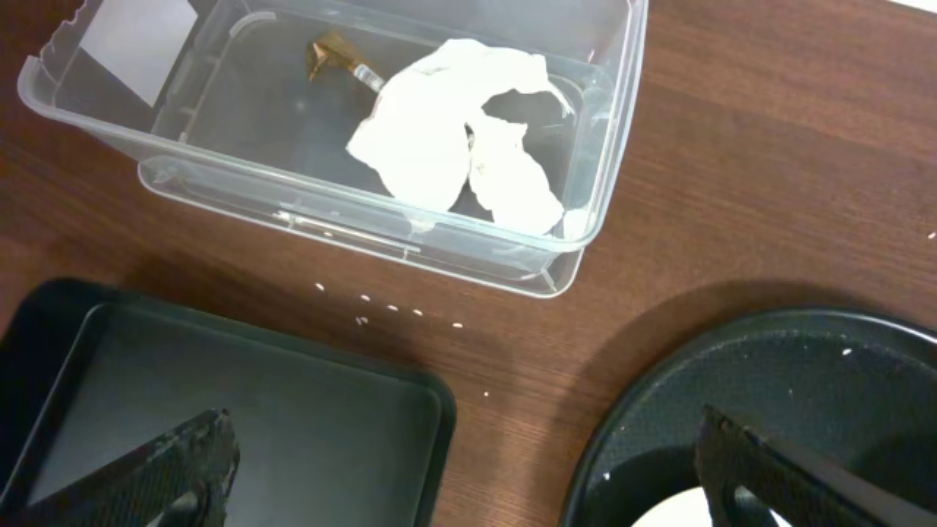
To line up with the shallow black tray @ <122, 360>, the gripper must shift left.
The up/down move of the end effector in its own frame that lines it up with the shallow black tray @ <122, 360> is 4.9 inches down.
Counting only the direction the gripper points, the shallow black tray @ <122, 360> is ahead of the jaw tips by 7.3 inches.
